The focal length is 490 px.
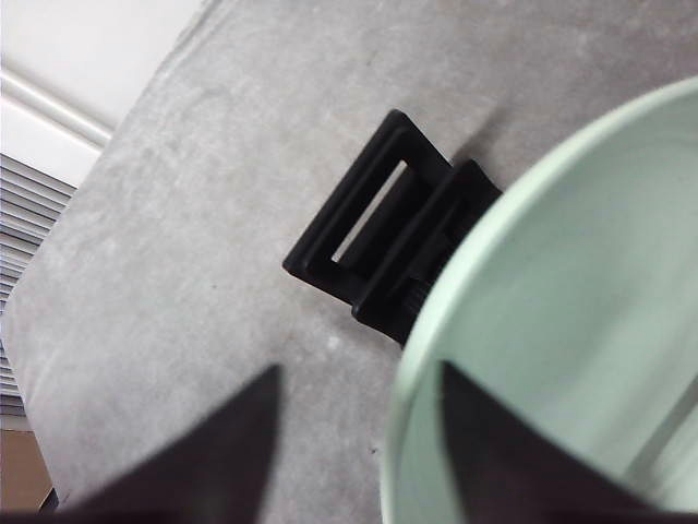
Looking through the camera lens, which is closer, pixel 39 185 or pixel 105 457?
pixel 105 457

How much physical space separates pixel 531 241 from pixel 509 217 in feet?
0.079

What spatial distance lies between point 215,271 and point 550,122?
30.5 centimetres

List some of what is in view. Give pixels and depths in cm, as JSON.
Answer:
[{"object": "green plate", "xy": [567, 306], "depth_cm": 15.2}]

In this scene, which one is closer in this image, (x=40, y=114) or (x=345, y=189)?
(x=345, y=189)

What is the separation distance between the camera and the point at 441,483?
0.139 m

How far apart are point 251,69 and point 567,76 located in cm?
33.9

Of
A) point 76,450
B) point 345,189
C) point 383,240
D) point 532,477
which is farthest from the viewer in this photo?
point 76,450

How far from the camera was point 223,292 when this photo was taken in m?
0.439

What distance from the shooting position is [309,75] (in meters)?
0.476

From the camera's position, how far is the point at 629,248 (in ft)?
0.503

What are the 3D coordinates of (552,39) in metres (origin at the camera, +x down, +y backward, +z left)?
(-0.153, -0.342, -0.135)

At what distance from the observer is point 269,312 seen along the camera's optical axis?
40.1cm

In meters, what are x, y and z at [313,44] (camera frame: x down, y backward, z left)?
(-0.214, -0.489, 0.044)

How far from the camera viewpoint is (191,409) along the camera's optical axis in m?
0.411

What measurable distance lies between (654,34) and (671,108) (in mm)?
241

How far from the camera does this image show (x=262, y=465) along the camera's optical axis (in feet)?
0.340

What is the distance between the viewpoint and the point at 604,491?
2.75 inches
